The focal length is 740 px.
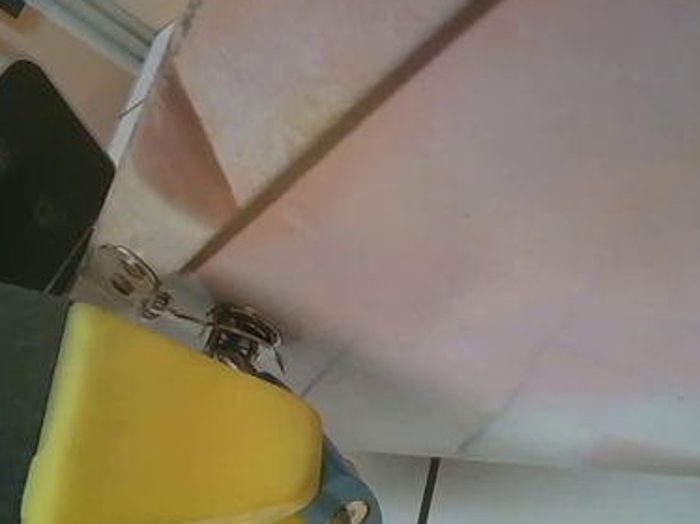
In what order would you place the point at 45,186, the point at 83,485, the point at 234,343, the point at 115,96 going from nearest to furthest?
1. the point at 83,485
2. the point at 234,343
3. the point at 45,186
4. the point at 115,96

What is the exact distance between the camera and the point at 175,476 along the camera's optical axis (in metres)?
0.093

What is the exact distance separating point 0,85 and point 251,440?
0.335ft

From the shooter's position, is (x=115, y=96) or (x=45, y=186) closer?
(x=45, y=186)

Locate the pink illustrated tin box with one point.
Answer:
[611, 165]

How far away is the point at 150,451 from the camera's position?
93 millimetres

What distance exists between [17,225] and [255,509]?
9.9 centimetres

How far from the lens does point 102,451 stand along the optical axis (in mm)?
90

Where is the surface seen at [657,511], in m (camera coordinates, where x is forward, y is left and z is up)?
(0.174, -0.076, -0.061)

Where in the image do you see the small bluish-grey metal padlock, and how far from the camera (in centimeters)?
[332, 509], 11.0 centimeters

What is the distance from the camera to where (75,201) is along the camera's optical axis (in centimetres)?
18.0

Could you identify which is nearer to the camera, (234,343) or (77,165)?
(234,343)

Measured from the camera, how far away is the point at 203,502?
9.4 centimetres

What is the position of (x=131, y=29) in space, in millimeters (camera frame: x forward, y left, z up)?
(824, 233, 247)

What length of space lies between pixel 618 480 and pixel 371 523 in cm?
9.3

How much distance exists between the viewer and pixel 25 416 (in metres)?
0.092

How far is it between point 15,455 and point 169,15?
0.778m

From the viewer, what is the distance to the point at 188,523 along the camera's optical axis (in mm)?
92

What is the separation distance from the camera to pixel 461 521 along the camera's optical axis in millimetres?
216
